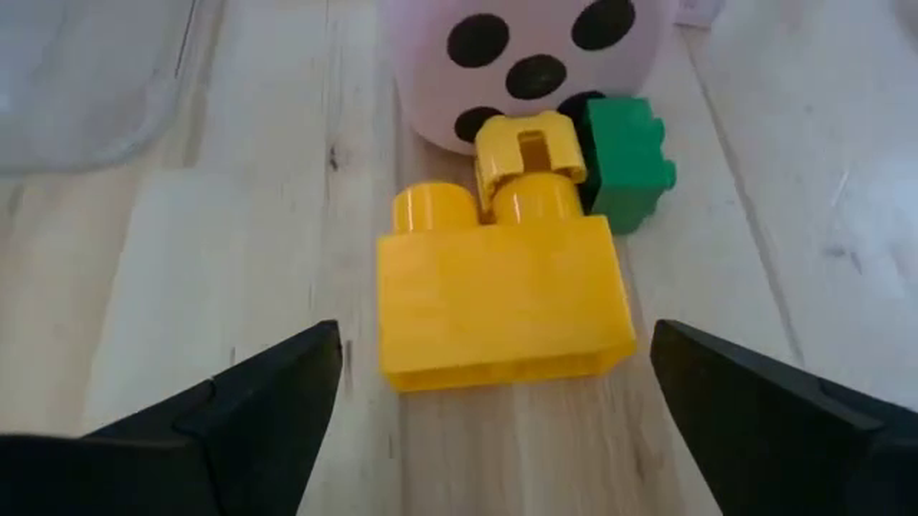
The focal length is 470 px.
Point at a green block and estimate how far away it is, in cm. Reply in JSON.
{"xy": [630, 158], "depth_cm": 13.3}
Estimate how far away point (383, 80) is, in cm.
18.8
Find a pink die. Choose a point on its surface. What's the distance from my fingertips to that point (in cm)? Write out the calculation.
Where the fingertips would meet: at (505, 344), depth ≈ 11.0 cm
Pink die: at (531, 58), depth ≈ 12.7 cm
Ahead = object depth − fingertip depth = 12.7 − 11.0 = 1.7 cm
Right of the fingertips ≈ 0.9 cm
Down from the fingertips ≈ -7.5 cm
Distance = √(ahead² + right² + down²) = √(1.7² + 0.9² + (-7.5)²) = 7.7 cm
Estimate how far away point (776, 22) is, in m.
0.198
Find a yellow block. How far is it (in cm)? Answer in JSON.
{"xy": [501, 287], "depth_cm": 11.8}
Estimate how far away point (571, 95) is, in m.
0.142
